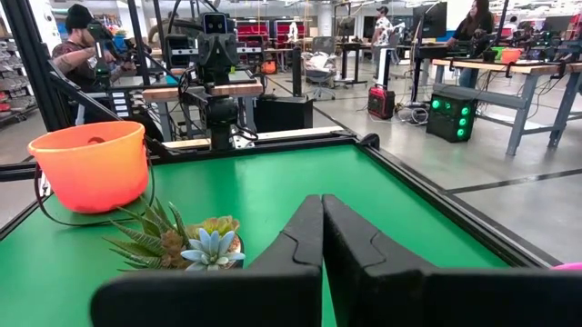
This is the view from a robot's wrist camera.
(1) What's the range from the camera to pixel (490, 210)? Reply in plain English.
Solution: Along the camera's viewing axis, pixel (490, 210) is 2012 millimeters out.
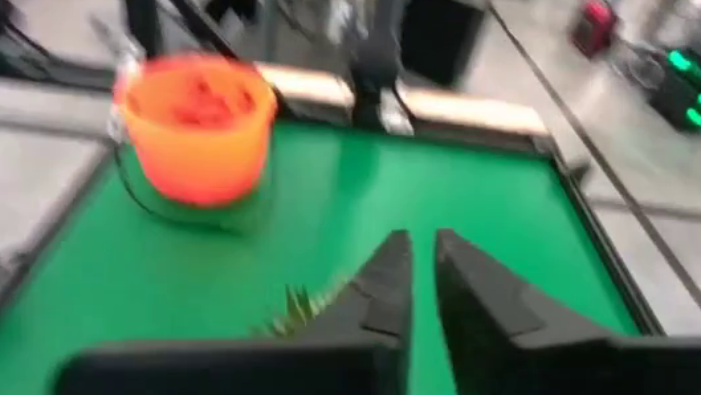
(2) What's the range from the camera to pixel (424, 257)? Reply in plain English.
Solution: Along the camera's viewing axis, pixel (424, 257) is 570 millimeters out.
